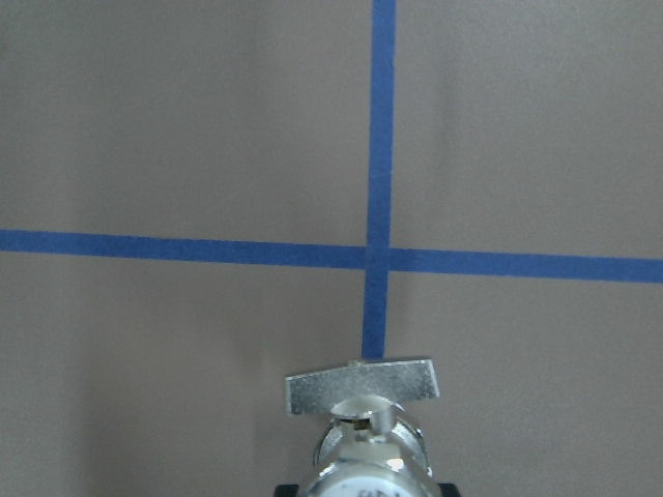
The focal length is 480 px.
### Estimate depth: the spot at pixel (515, 361). Measure in meters. Answer in a sentence.
The distance from the camera to the spot at pixel (515, 361) is 0.207 meters.

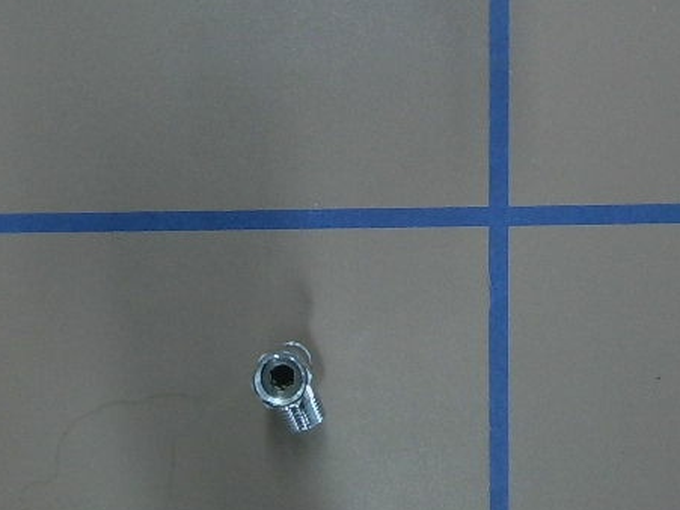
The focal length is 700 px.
### Estimate depth: the spot at pixel (131, 371). Measure in meters. Answer in a sentence.
The distance from the camera to the spot at pixel (131, 371) is 0.363 meters.

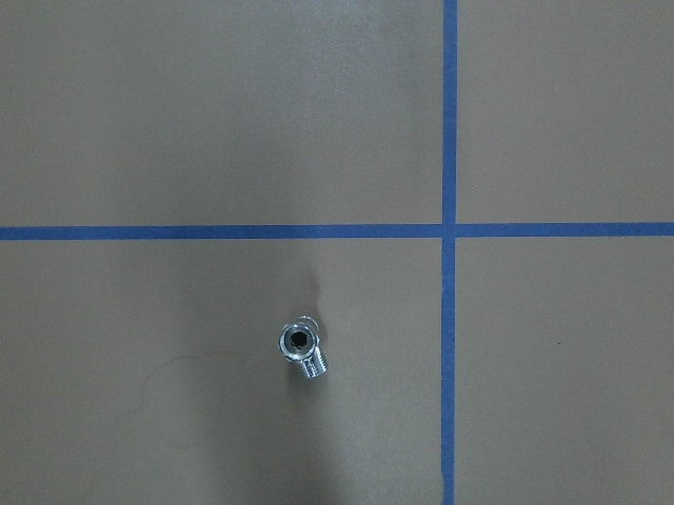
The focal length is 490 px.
### Estimate depth: the pipe seen at (302, 349). Measure in meters. Answer in a sentence.
The distance from the camera to the pipe seen at (302, 349) is 0.312 meters.

